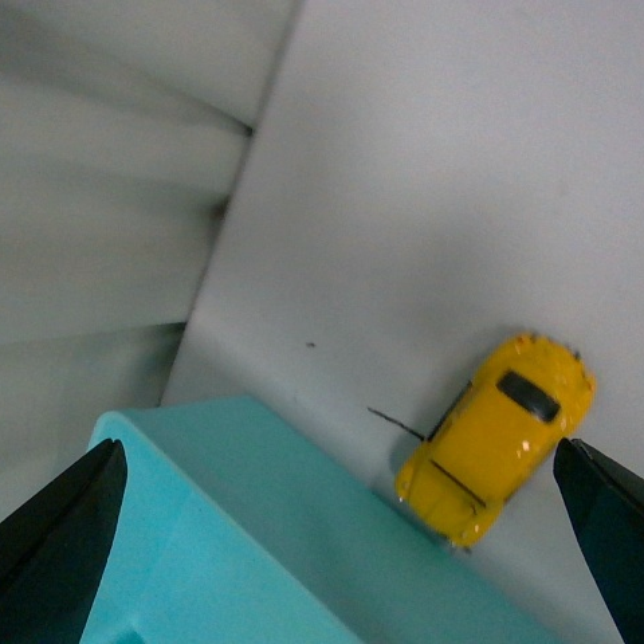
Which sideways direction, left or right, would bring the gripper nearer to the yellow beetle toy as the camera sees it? right
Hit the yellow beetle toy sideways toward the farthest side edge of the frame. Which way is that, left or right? left
